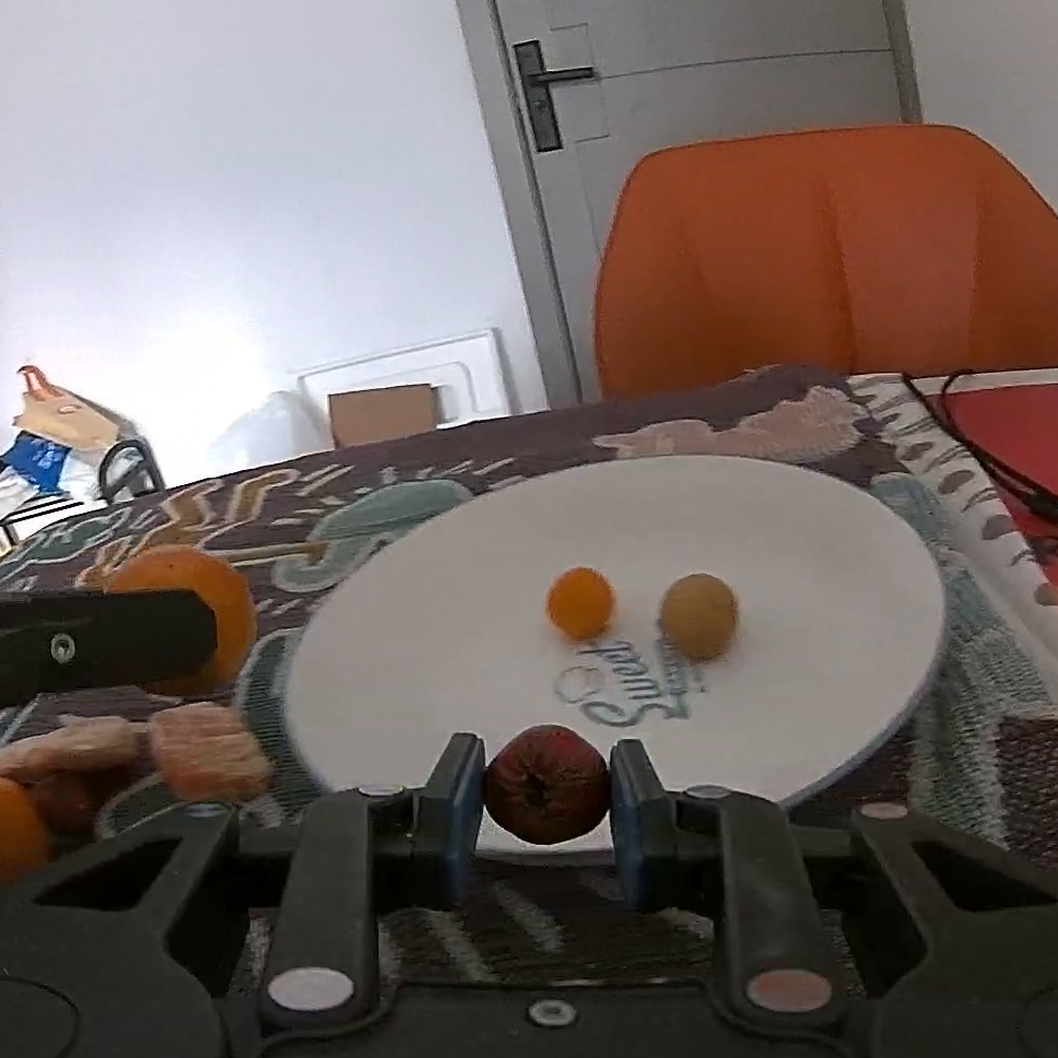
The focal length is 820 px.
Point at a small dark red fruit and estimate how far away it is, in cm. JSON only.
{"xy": [544, 787], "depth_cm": 11.8}
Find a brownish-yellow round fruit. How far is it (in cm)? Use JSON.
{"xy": [696, 614], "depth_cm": 26.2}
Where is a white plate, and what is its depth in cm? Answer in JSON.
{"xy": [435, 639], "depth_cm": 29.2}
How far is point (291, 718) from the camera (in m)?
0.226
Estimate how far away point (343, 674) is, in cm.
26.0
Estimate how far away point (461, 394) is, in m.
1.751
